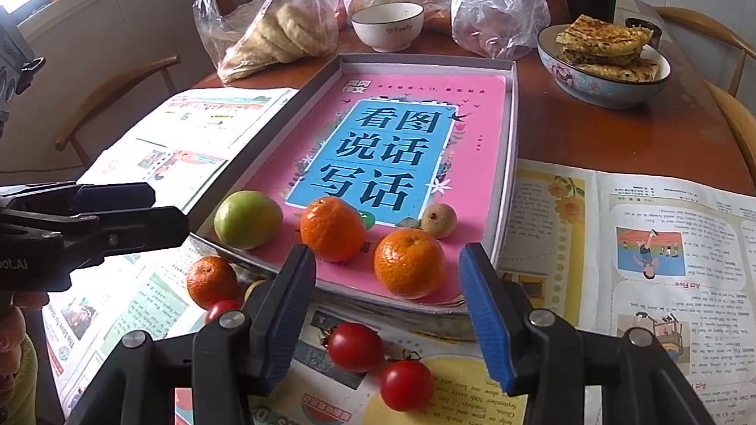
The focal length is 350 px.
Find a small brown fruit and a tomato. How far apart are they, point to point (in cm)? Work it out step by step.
Small brown fruit: pixel (439, 219), depth ≈ 22.1 cm
Tomato: pixel (354, 346), depth ≈ 16.7 cm
Offset in the image plane ≈ 8.0 cm
Depth offset = 22.1 − 16.7 = 5.4 cm
Total distance = √(offset in the image plane² + depth offset²) = √(8.0² + 5.4²) = 9.7 cm
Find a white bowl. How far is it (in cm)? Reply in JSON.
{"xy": [388, 26], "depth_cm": 47.1}
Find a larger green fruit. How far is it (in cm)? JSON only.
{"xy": [246, 219], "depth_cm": 22.3}
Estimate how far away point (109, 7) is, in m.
0.749
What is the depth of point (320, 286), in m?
0.182
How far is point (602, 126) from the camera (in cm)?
32.4
